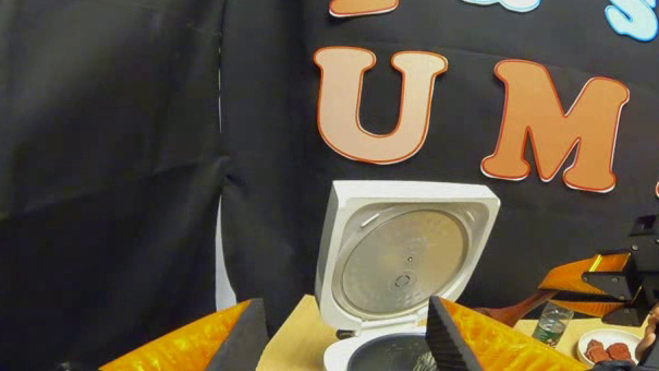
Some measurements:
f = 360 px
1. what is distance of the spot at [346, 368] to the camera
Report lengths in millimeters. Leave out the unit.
400
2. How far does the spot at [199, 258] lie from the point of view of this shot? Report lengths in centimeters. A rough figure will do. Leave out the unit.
93
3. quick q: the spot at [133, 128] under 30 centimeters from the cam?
No.
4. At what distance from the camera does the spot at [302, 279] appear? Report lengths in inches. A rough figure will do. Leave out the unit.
42
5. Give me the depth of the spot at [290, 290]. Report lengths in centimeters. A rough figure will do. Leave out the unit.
107
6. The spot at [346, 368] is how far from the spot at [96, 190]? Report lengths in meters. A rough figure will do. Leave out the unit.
0.54
